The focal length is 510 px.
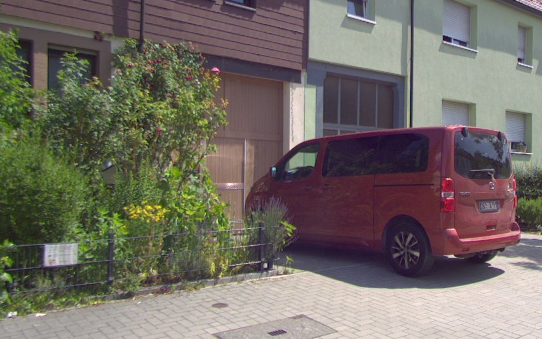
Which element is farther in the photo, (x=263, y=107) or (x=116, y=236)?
(x=263, y=107)

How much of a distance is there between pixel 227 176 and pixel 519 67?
1129 centimetres

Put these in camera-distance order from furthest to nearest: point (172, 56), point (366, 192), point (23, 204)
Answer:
point (172, 56) → point (366, 192) → point (23, 204)

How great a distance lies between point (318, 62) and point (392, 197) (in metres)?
5.97

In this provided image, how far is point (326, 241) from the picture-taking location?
25.0 feet

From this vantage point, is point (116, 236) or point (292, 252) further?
point (292, 252)

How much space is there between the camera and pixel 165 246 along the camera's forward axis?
253 inches

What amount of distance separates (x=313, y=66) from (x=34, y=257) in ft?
26.1

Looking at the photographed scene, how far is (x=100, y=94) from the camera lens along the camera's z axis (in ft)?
26.0

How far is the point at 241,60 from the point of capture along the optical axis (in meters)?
10.7

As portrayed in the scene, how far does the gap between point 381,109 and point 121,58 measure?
750cm

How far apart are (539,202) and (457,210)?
7.01m

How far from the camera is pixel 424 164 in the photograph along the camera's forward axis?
6.49 m

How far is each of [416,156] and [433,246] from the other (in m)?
1.16

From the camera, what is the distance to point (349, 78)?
41.6ft

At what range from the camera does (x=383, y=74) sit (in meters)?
13.0

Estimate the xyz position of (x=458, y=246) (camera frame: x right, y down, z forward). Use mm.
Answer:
(2256, 890, 5925)

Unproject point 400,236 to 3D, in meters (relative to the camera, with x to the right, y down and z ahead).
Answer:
(1.70, 0.84, 6.48)

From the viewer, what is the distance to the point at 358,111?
14.7 meters

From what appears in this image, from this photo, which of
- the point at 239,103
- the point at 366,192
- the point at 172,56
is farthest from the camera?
the point at 239,103

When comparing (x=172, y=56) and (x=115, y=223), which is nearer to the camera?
(x=115, y=223)

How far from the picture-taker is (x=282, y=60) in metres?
11.2

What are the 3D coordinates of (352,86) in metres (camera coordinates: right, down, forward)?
(2.05, -2.00, 12.59)
